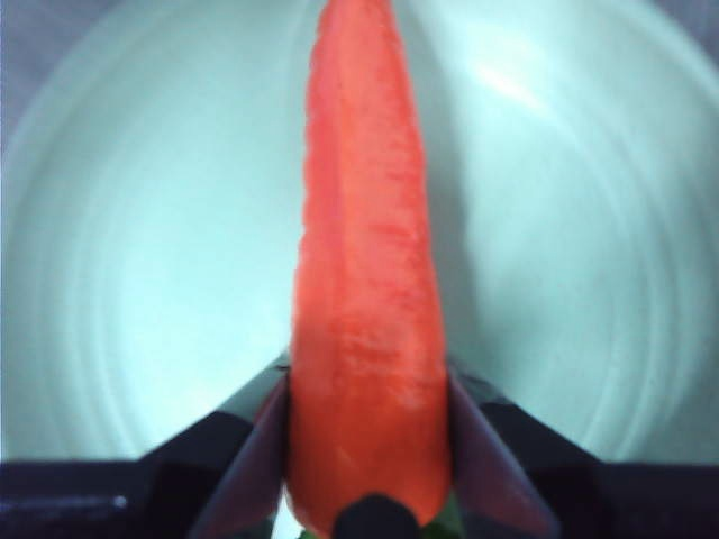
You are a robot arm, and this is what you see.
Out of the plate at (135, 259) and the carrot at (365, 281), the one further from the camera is the plate.
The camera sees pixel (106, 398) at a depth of 148 mm.
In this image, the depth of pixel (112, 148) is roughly 159 mm.
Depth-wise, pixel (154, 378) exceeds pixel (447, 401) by 43 mm.
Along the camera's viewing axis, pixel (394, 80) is 120 mm out.
